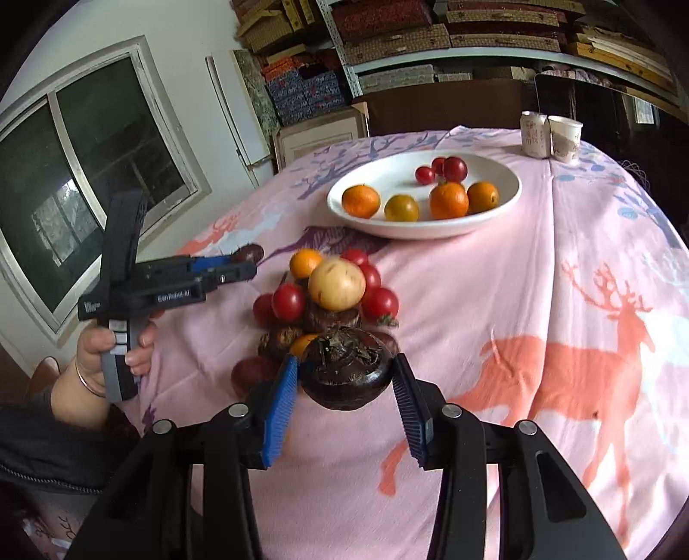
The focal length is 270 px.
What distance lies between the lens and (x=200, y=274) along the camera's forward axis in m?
0.20

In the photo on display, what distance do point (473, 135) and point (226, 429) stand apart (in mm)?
722

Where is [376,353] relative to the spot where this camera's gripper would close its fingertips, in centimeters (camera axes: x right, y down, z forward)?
(1.2, -0.9, -1.0)

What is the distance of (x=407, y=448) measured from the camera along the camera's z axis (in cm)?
12.8

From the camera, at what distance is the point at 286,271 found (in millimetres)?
308

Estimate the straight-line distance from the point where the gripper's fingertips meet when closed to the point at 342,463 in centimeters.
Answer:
6.1

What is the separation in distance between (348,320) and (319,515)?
0.446 ft

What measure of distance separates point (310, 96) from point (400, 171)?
4.502ft

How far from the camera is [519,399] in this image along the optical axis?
12.5cm

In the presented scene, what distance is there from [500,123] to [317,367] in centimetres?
131.4

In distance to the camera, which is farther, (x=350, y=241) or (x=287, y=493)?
(x=350, y=241)

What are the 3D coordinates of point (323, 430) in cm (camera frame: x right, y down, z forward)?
(-1.5, 8.7, 15.2)

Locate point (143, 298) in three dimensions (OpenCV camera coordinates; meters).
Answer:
(-0.155, 0.004, 0.159)

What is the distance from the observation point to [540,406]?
11.5cm

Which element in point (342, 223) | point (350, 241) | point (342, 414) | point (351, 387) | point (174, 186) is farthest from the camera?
point (174, 186)

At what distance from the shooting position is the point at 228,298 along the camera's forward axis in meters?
0.30

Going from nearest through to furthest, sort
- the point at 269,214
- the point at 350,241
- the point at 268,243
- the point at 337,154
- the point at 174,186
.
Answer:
1. the point at 350,241
2. the point at 268,243
3. the point at 269,214
4. the point at 337,154
5. the point at 174,186

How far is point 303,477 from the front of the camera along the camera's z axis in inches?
4.98

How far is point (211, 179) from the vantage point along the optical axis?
126.1 cm

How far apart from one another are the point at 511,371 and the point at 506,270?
102 millimetres

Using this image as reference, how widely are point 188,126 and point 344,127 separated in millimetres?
869

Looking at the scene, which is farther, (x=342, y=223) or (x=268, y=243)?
(x=268, y=243)

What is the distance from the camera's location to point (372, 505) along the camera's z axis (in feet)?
0.35

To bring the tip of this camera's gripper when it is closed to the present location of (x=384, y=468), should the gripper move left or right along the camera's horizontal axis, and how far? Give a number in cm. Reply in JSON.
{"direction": "right", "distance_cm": 2.0}

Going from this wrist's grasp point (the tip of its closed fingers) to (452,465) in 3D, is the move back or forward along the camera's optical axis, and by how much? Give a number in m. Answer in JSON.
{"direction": "back", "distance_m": 0.076}

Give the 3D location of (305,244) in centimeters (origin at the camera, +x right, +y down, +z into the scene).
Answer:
(-5.3, -6.3, 34.1)
